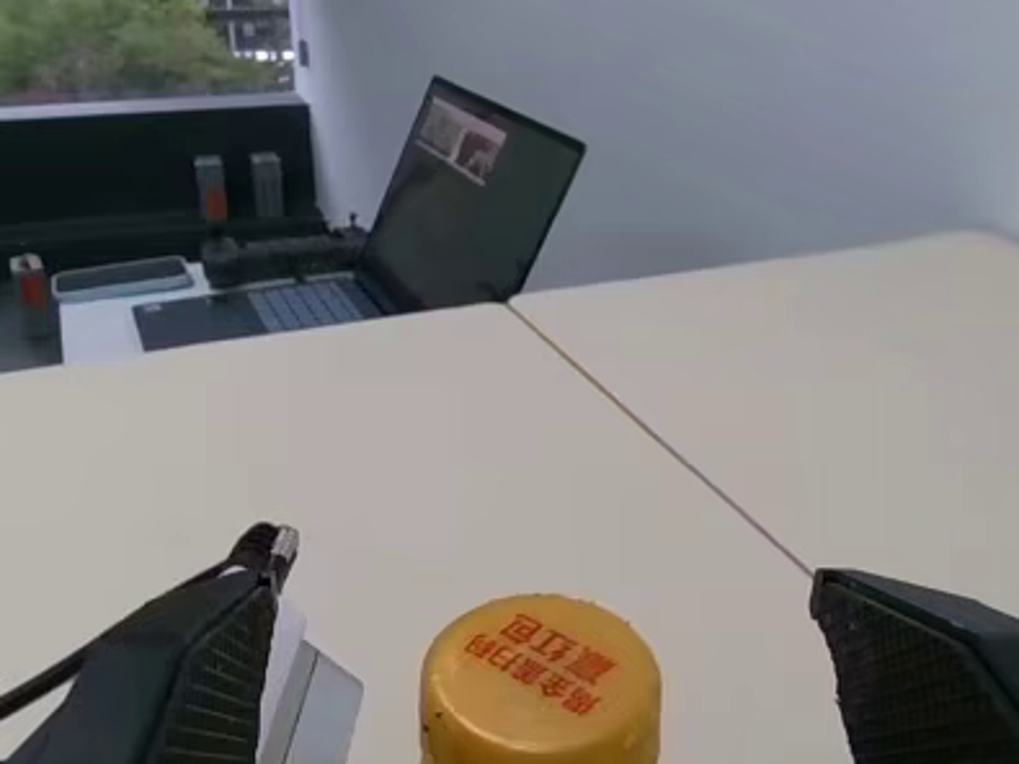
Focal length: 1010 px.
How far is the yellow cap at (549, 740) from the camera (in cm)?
10.9
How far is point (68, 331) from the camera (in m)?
0.937
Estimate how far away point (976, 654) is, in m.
0.076
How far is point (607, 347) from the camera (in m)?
0.582
